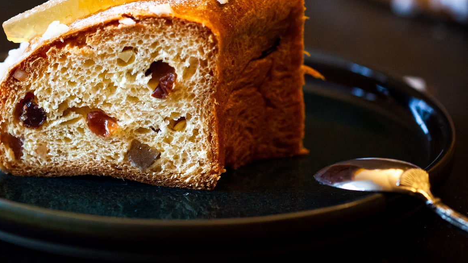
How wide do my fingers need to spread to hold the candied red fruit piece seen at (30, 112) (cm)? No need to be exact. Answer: 1 cm, roughly.
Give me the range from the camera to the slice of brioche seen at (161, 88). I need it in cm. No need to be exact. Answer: Close to 39 cm.
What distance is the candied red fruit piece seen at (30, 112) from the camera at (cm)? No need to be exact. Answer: I'd say 40 cm.
